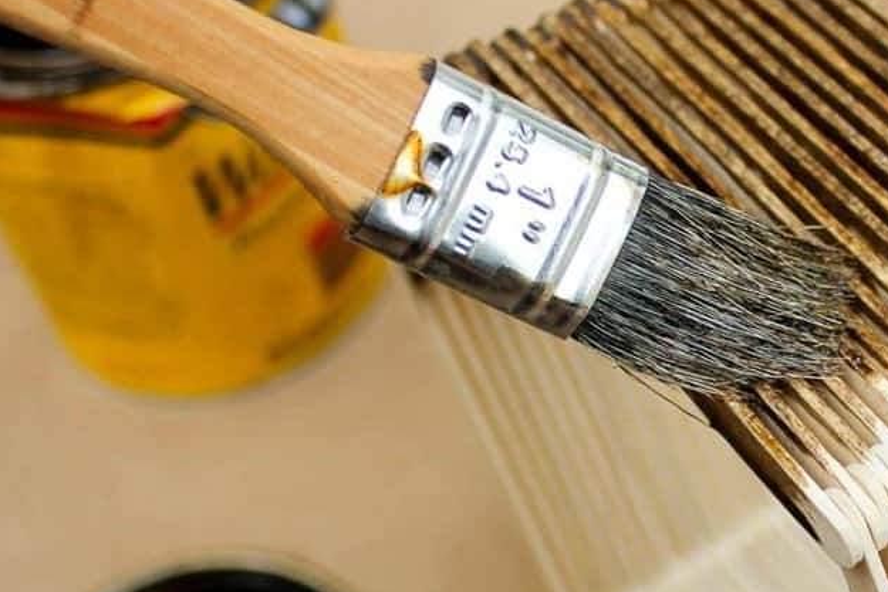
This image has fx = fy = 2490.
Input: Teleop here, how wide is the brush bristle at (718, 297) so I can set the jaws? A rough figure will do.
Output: 0.03m
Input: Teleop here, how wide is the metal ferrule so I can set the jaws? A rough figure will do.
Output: 0.03m
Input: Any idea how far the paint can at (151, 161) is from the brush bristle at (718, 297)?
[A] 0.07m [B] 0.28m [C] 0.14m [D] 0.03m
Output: C
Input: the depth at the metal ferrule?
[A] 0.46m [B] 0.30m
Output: B
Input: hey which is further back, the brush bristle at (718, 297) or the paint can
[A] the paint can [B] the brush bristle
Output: A
